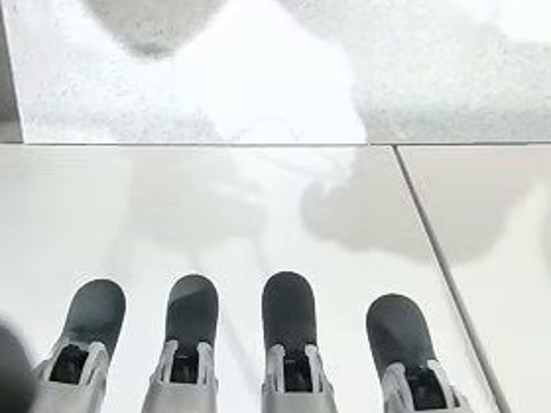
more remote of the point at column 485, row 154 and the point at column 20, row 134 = point at column 20, row 134
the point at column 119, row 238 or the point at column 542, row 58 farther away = point at column 542, row 58
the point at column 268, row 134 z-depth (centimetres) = 62.0
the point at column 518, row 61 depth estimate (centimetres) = 59.7
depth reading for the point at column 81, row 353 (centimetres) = 11.2
